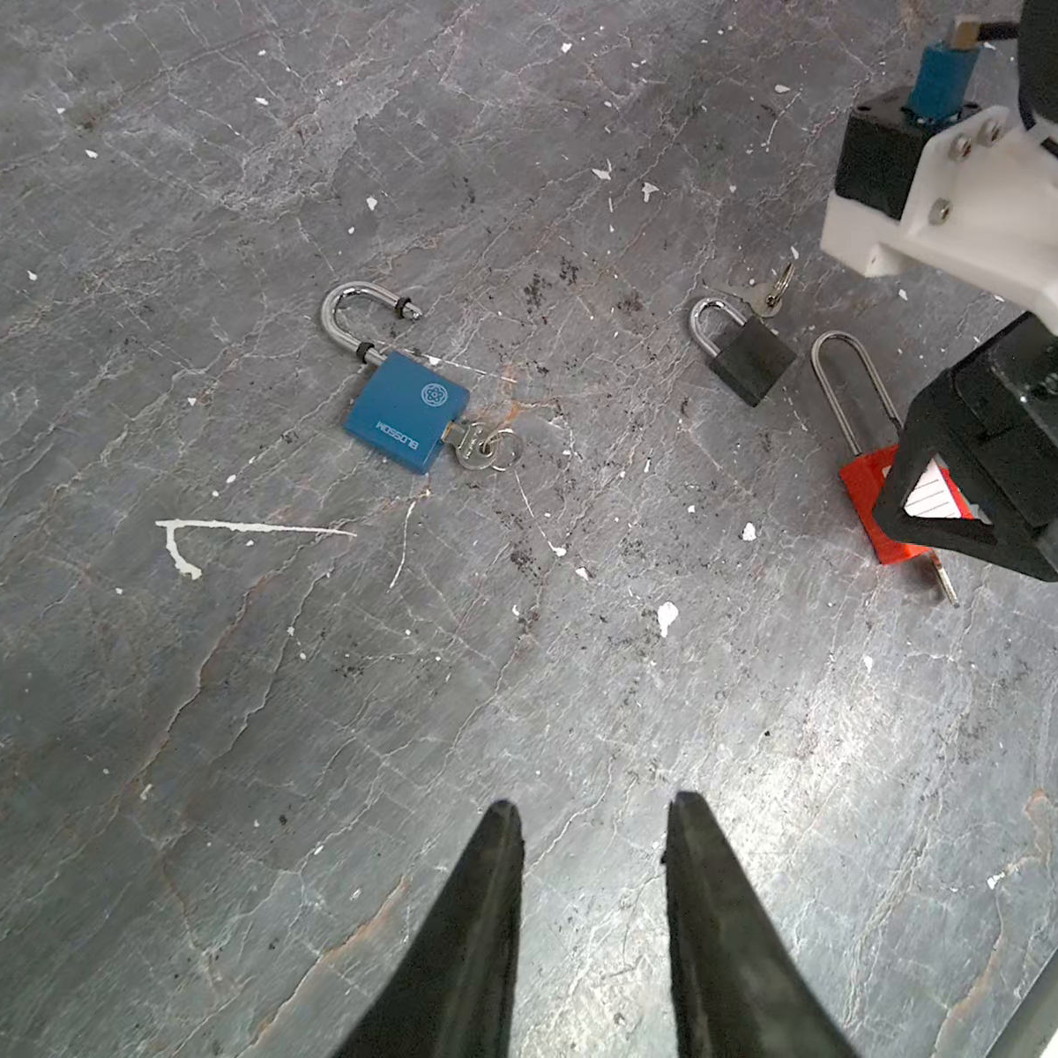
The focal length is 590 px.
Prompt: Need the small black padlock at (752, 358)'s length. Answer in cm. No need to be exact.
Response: 5

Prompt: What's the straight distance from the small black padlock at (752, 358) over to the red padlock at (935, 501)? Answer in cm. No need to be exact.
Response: 10

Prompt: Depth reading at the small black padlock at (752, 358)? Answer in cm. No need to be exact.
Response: 27

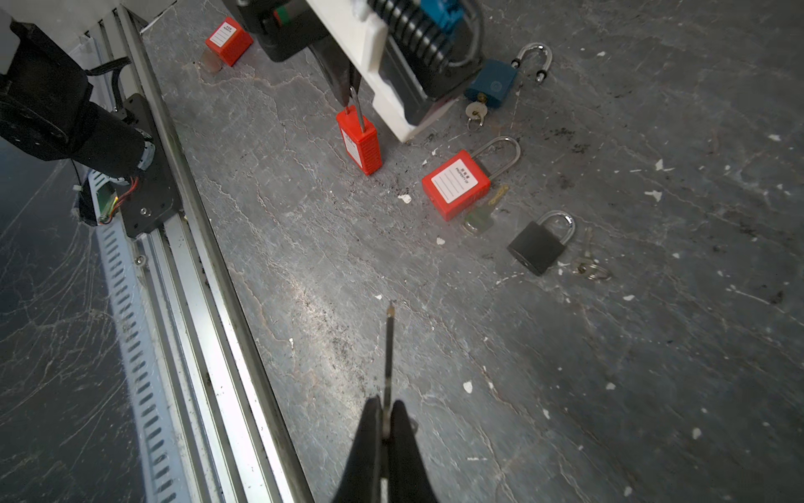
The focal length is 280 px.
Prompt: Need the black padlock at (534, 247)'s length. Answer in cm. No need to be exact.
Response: 6

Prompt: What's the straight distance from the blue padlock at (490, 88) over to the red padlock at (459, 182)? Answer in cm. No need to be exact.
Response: 10

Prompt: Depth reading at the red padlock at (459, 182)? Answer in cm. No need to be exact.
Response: 24

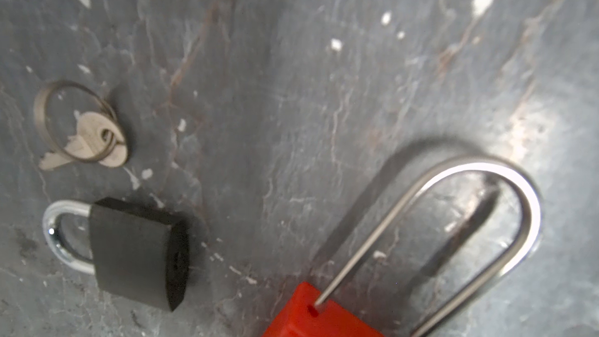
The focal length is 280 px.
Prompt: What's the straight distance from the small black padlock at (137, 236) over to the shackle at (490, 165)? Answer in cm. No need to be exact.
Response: 10

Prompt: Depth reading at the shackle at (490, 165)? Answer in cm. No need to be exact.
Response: 7

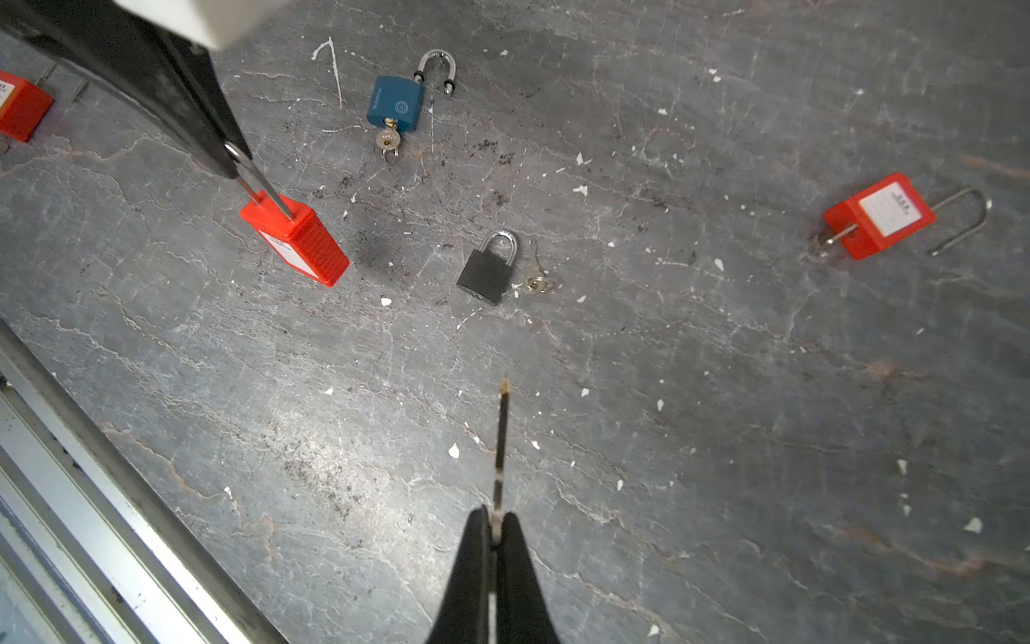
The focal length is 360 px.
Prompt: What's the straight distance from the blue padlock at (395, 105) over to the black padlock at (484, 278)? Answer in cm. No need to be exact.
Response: 15

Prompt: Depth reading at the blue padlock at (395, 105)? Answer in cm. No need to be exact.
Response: 28

